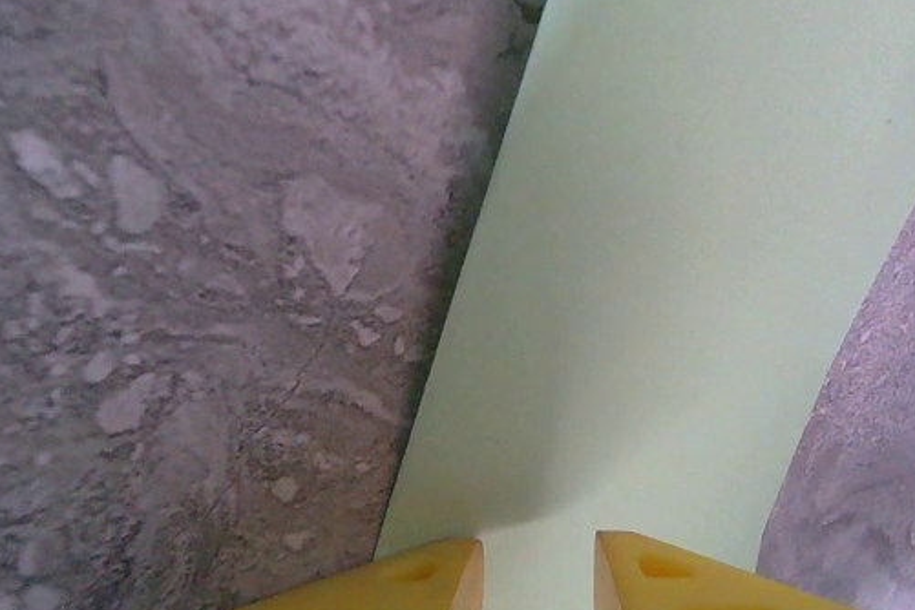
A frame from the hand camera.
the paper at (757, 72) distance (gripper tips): 3 inches
